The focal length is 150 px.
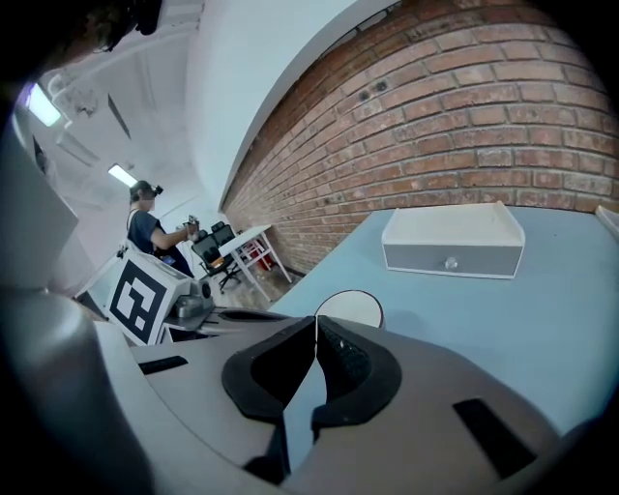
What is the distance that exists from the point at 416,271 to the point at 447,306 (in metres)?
0.09

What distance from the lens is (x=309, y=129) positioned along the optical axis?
0.57 meters

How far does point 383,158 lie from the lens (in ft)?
1.49

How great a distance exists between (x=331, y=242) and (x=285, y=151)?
638 mm

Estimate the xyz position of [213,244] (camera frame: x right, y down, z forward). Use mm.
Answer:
(-2154, -78, 2691)

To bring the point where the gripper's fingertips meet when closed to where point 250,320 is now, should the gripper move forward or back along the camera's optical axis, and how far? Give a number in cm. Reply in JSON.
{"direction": "forward", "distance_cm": 2.9}

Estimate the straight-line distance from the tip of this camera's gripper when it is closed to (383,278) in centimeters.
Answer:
22.0

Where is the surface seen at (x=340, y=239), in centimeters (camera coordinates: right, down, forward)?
(15.1, -5.2, 88.4)

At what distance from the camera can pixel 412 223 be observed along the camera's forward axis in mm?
259

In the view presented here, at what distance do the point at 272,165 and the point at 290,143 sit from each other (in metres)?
0.29

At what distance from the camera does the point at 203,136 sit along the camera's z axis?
1.19 metres

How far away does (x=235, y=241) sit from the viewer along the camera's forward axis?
5.545 feet

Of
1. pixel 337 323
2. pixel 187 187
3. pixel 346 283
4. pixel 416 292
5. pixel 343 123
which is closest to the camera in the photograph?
pixel 337 323

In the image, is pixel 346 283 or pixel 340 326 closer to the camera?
pixel 340 326

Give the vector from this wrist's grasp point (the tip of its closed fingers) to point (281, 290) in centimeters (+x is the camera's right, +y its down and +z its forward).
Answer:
(-41.3, 47.1, 161.9)

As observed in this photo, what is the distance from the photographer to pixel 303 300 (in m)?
0.33

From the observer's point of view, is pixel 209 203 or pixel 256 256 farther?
pixel 209 203

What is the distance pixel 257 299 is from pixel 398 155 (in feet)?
6.59

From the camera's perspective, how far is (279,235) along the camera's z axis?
61.91 inches

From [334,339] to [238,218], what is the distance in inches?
115.09

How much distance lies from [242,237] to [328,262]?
1.61 meters

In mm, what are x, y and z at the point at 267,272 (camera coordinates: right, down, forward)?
(-792, 396, 2288)

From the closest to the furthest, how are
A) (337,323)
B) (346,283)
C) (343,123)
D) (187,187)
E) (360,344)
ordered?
(360,344), (337,323), (346,283), (343,123), (187,187)

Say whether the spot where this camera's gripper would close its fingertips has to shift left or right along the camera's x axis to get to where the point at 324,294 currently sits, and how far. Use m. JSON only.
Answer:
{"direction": "right", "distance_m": 0.025}

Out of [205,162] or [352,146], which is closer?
[352,146]

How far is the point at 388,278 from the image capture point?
269 millimetres

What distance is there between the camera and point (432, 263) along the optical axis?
0.699 feet
